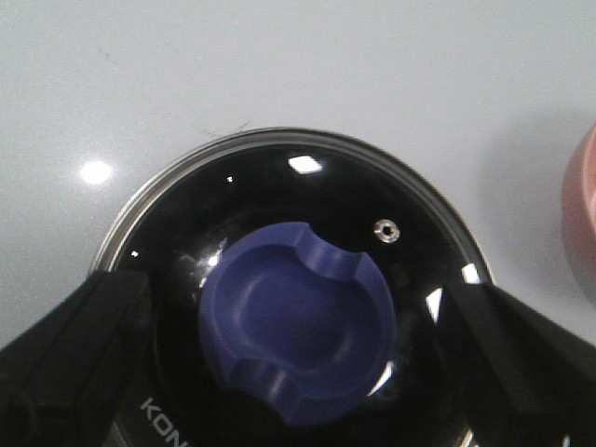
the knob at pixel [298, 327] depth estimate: 0.140 m
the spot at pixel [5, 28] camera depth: 0.308 m
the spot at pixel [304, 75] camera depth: 0.313 m
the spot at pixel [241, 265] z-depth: 0.141 m
